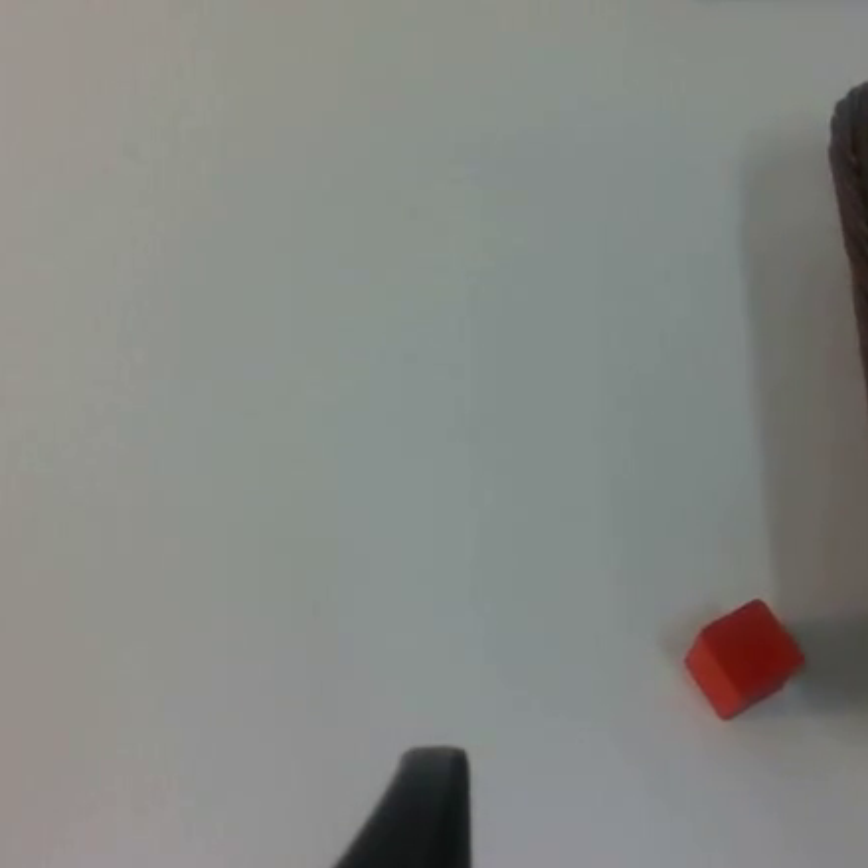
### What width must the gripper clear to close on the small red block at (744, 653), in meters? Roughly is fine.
0.04 m

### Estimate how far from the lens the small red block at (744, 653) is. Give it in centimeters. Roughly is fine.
43 cm

